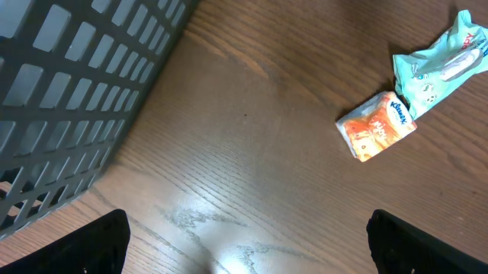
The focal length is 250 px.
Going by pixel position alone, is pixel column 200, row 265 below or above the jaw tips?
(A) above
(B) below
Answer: (B)
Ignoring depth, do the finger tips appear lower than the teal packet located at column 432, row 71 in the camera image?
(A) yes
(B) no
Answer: (A)
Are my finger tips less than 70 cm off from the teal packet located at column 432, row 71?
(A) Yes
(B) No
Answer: (A)
